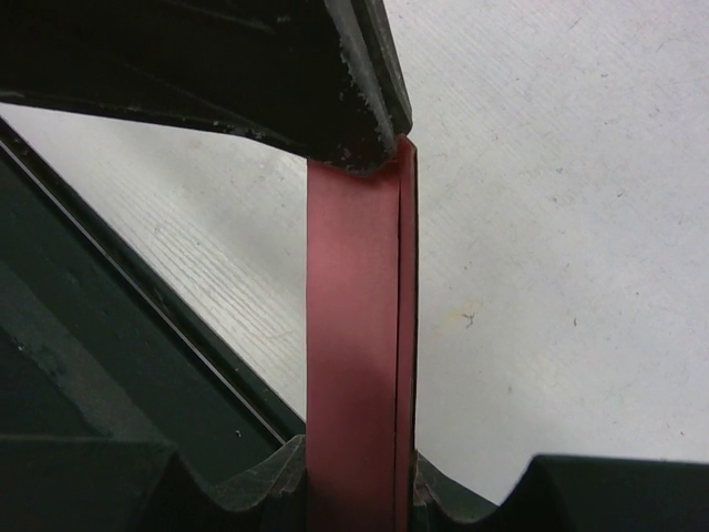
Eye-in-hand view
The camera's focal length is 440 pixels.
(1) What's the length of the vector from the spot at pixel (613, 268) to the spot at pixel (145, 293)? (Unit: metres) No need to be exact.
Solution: Roughly 0.27m.
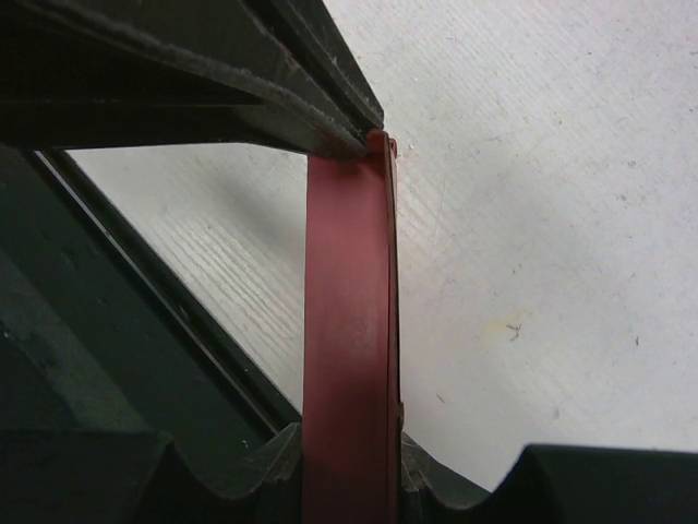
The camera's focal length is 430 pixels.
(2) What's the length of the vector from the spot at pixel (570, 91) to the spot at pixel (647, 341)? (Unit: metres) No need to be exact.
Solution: Roughly 0.13m.
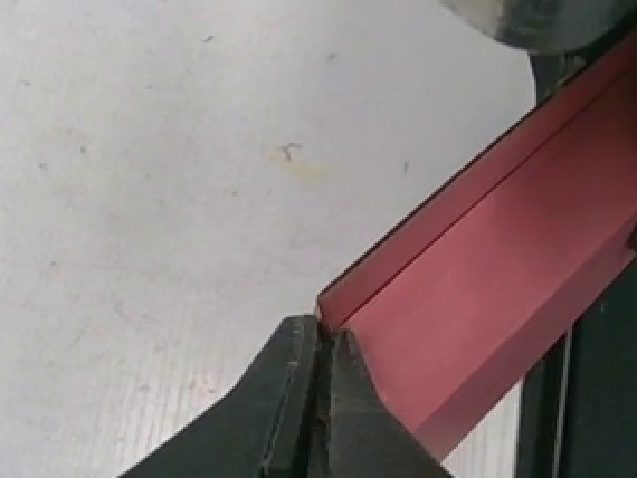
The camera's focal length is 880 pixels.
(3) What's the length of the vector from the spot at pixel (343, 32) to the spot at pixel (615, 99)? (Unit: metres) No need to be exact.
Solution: Roughly 0.21m.
